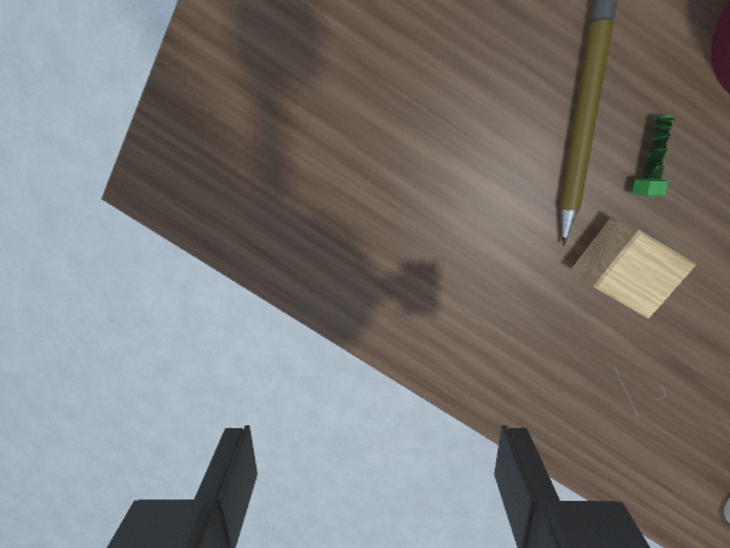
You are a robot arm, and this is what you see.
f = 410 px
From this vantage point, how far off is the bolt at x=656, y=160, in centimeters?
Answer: 18.3cm.
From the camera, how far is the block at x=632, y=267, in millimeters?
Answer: 178mm.
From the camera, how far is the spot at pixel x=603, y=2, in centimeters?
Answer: 16.9cm.
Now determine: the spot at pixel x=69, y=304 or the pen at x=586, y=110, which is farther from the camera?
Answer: The spot at pixel x=69, y=304.
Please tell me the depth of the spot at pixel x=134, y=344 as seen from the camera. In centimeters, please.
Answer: 107.9cm.
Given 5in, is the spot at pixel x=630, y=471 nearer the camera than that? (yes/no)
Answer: No.
